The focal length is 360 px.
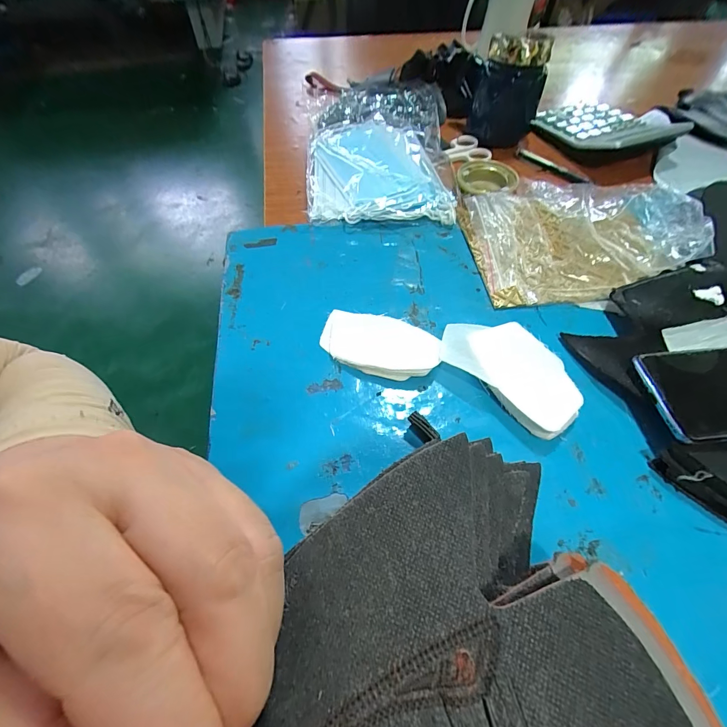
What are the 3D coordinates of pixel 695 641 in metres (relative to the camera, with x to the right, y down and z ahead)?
(0.189, 0.159, 0.207)

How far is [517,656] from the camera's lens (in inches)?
4.46

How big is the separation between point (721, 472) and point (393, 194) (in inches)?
14.41

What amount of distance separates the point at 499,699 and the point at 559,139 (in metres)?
0.627

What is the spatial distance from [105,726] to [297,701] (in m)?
0.067

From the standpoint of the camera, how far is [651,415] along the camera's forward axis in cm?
26.2

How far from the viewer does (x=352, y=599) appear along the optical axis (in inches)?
4.80

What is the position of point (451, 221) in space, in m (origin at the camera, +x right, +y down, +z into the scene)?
(0.098, -0.159, 0.407)

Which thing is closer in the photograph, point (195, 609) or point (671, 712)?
point (195, 609)

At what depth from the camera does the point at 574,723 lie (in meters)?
0.107

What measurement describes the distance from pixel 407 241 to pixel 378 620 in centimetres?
35.7

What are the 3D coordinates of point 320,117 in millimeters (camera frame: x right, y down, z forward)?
(-68, -385, 568)

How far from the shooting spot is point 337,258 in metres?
0.378

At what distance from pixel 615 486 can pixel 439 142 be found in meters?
0.489

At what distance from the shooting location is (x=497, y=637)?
0.116m

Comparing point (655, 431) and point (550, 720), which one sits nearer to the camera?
point (550, 720)

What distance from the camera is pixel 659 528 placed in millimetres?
239

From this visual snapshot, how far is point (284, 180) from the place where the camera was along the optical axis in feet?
1.539

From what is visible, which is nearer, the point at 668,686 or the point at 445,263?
the point at 668,686

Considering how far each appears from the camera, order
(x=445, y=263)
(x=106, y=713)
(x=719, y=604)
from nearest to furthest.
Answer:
(x=106, y=713), (x=719, y=604), (x=445, y=263)

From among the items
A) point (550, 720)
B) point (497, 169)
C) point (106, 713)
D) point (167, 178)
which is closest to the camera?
point (106, 713)

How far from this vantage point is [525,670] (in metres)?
0.112

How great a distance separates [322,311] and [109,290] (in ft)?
5.665
